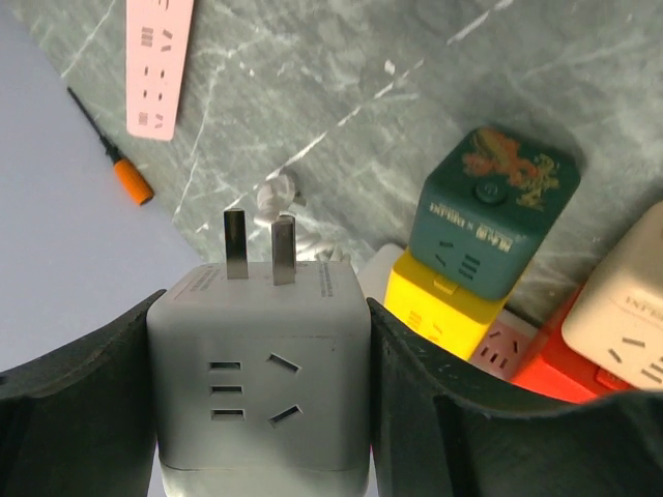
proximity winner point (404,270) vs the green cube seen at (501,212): the green cube seen at (501,212)
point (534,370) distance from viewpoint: 9.0 in
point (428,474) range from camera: 3.2 in
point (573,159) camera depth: 8.9 in
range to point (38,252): 20.5 in
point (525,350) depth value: 11.3 in
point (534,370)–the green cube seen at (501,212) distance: 3.4 in
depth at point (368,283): 12.5 in
